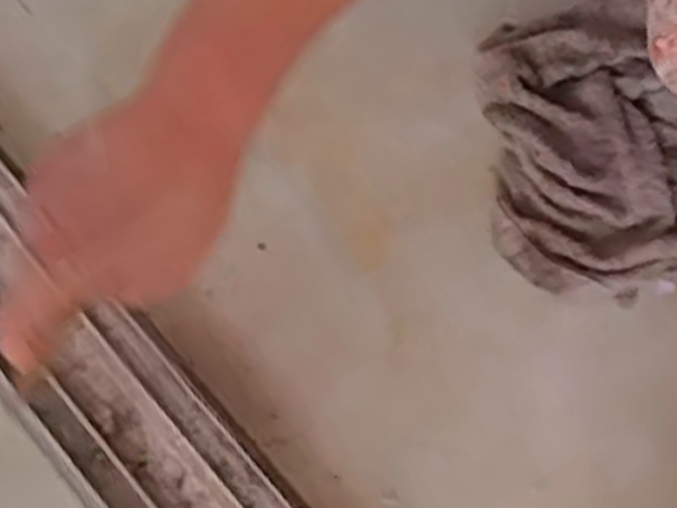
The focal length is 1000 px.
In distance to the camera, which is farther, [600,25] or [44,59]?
[44,59]

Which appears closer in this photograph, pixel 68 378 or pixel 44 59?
pixel 68 378

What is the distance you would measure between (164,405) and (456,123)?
24.0 centimetres

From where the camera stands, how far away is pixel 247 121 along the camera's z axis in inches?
16.73

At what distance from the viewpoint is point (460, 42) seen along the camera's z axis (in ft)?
2.209

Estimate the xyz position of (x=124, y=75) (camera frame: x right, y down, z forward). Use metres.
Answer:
(-0.129, -0.111, 0.647)

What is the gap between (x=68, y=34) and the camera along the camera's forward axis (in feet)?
2.180

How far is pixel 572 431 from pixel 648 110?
0.198 m

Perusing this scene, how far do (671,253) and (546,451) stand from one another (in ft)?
0.434

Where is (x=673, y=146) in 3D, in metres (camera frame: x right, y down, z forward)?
(0.202, -0.065, 0.578)

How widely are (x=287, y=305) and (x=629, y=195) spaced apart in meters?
0.209

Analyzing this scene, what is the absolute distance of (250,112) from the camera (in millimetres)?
424

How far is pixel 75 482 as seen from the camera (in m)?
0.543

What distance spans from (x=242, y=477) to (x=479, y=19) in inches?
13.42

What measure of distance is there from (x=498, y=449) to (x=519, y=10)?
30.7 cm

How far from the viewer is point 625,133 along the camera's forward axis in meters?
0.567

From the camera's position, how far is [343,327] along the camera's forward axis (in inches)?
22.64

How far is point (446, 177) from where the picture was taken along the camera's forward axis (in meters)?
0.605

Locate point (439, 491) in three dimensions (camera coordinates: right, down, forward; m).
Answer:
(0.056, 0.128, 0.536)

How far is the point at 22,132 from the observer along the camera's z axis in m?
0.631
